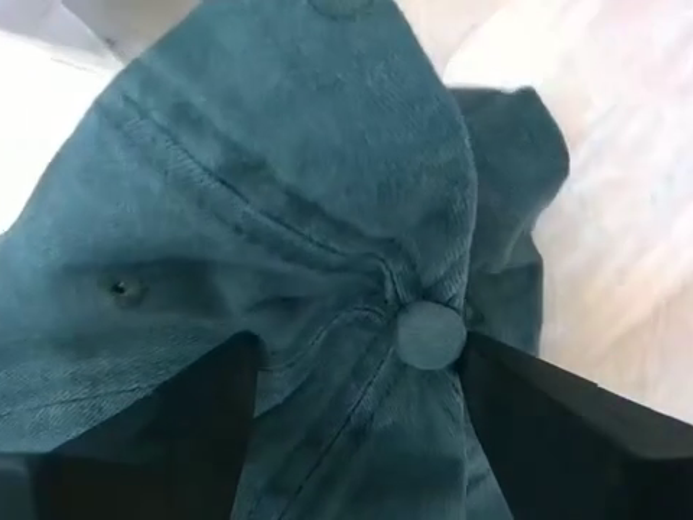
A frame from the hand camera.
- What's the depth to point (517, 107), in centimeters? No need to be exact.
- Around 13 cm.
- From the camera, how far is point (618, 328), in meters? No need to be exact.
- Roughly 0.14 m.
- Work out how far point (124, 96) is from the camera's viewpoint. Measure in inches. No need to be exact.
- The camera is 4 in from point (124, 96).
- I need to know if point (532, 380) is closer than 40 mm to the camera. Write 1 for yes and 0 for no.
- 0
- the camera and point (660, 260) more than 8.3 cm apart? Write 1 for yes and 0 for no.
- 1
